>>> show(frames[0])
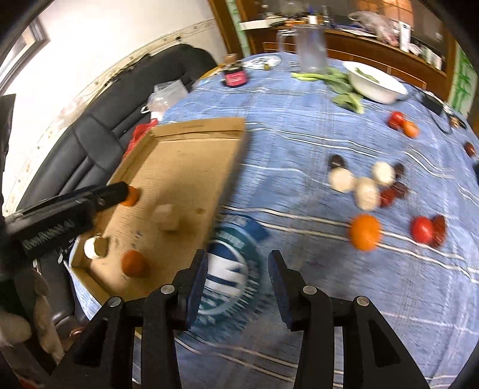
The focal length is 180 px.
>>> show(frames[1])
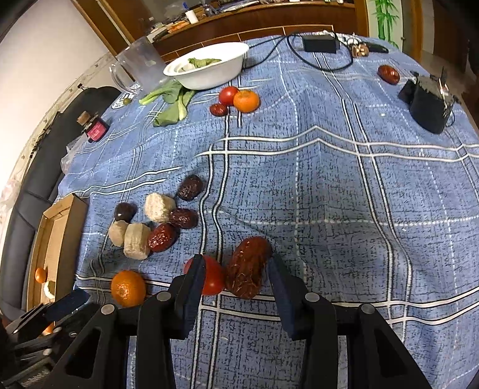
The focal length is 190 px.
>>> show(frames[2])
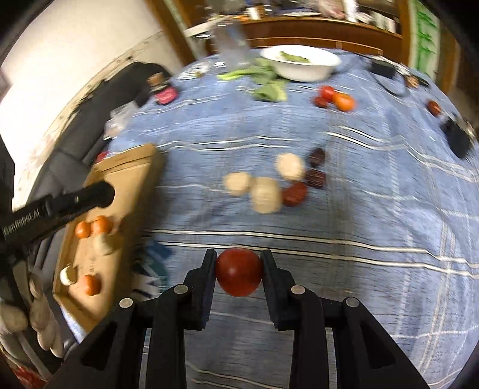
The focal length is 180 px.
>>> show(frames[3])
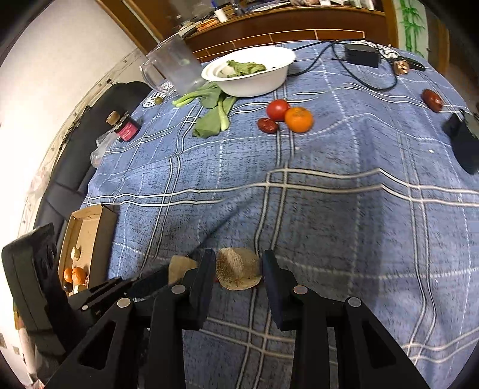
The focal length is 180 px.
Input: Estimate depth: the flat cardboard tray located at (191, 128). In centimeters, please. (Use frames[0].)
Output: 29.5
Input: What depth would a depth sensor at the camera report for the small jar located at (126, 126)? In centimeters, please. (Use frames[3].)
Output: 36.6
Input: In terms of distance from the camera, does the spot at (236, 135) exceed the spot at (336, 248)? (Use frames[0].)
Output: Yes.
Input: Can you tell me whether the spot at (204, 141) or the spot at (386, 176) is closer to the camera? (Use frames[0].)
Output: spot at (386, 176)
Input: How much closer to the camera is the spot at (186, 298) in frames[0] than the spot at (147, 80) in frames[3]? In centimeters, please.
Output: 23.3
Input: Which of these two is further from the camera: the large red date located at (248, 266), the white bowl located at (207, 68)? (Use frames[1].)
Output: white bowl
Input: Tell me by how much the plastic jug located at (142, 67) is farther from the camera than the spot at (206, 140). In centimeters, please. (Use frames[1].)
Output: 7.5
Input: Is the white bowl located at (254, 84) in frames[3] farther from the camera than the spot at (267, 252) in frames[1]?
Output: Yes.
